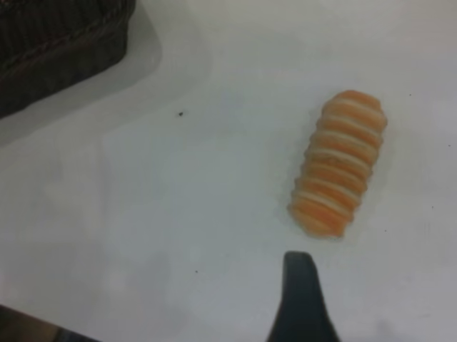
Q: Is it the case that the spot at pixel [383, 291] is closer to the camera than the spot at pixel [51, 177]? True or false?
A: True.
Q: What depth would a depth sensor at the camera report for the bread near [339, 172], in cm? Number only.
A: 38.9
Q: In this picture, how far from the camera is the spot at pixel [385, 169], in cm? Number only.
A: 42.9
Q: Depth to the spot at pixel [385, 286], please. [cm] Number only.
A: 39.1
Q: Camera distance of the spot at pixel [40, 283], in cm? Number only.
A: 43.8
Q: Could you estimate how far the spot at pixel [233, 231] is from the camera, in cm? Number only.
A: 42.8
